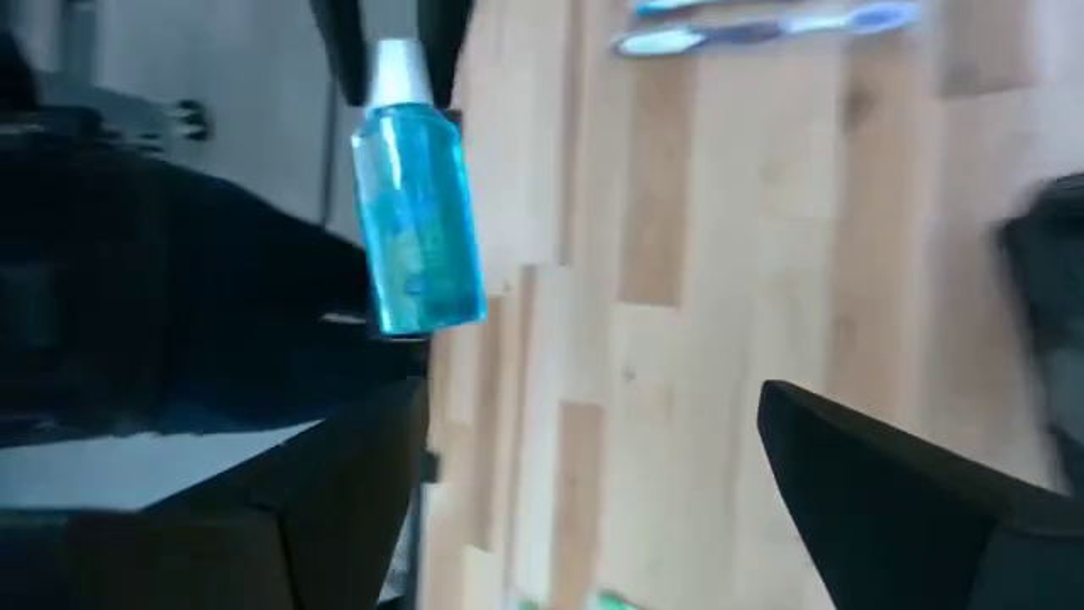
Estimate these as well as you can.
**Which object, the small blue bottle or the white cap located at 397,70, has the smaller real-world dimensions?**
The white cap

**Please state how far the white cap located at 397,70 has to travel left/right, up/down and forward/back, in directions relative to the camera, to get to the small blue bottle located at 415,214.**
0.2 in to the right, 1.7 in down, 0.2 in forward

